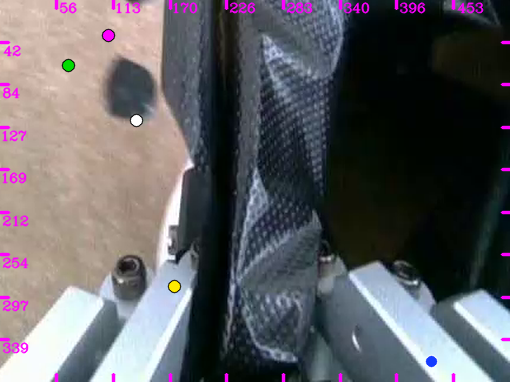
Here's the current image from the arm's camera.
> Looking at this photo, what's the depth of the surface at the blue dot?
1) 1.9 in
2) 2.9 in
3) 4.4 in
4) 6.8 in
2
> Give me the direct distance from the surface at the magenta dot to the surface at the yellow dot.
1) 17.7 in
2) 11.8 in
1
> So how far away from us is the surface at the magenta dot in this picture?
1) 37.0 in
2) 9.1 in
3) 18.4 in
3
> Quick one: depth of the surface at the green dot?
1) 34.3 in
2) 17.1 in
2
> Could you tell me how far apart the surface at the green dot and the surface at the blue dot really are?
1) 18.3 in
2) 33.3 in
1
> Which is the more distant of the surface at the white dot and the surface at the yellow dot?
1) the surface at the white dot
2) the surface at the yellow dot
1
